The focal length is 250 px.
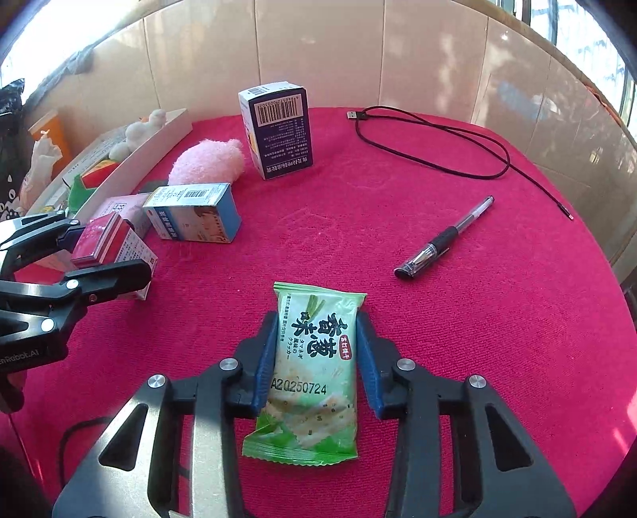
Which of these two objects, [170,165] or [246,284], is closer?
[246,284]

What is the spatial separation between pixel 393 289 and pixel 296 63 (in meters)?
0.37

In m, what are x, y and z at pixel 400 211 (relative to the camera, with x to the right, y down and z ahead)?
(0.067, -0.039, 0.183)

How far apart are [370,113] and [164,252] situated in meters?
0.34

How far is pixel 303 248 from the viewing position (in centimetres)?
16.3

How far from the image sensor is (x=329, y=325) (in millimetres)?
112

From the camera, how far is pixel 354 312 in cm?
11.6

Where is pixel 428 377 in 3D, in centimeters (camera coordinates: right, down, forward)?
(3.8, 3.9, 6.9)

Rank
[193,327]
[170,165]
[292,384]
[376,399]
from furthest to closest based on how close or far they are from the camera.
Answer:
[170,165] → [193,327] → [292,384] → [376,399]

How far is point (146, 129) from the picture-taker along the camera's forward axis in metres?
0.24

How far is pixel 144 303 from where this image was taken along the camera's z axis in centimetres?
13.7

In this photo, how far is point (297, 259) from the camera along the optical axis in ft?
0.51

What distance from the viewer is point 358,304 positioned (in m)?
0.12

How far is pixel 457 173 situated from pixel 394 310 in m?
0.18

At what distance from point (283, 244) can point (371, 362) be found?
10.5 cm

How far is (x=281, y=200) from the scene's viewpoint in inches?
7.70

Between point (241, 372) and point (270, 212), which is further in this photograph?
point (270, 212)
